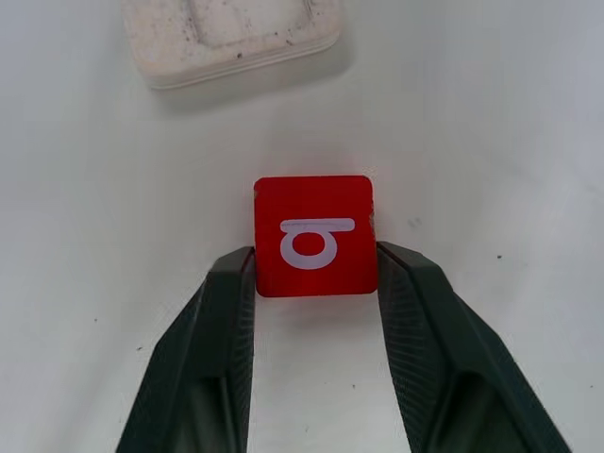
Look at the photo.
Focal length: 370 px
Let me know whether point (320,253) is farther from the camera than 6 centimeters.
Yes
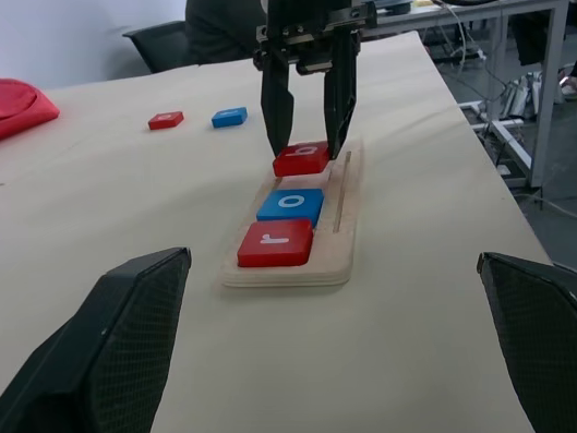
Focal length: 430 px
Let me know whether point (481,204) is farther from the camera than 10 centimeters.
Yes
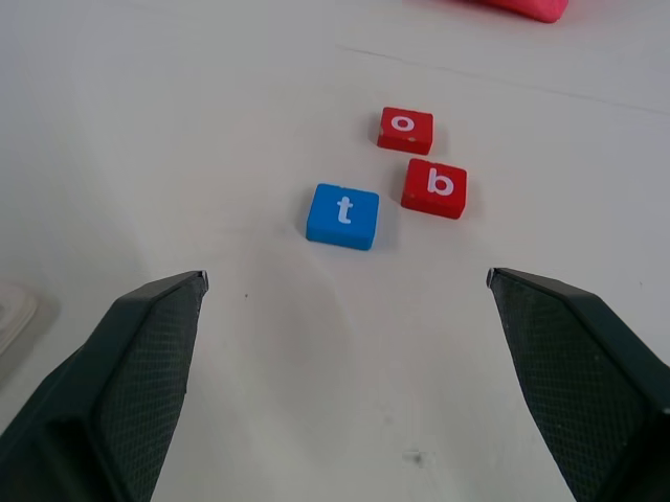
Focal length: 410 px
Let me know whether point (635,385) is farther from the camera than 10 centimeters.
No
